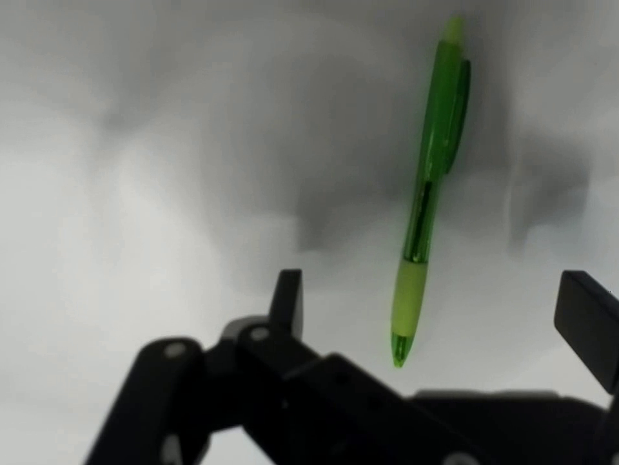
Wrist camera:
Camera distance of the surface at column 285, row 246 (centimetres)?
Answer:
Approx. 18.4 centimetres.
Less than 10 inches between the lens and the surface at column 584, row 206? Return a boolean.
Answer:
True
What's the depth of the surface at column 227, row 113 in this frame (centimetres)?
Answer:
Approx. 16.6 centimetres.
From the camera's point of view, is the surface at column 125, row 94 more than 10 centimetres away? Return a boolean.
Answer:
True
